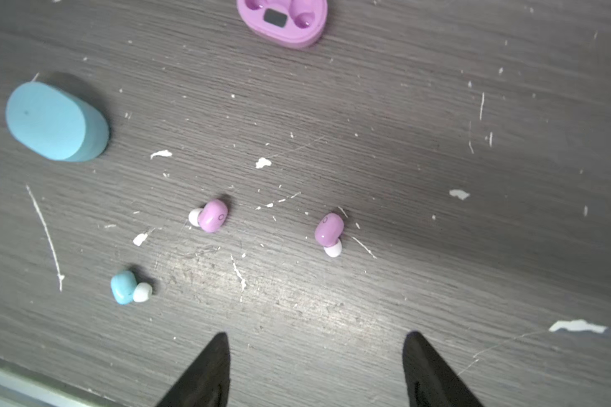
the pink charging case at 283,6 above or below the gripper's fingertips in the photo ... Above
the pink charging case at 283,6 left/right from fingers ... Left 27 mm
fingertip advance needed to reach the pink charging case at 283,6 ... 144 mm
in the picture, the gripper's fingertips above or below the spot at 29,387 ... Above
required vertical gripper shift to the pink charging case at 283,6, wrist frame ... Up 104 mm
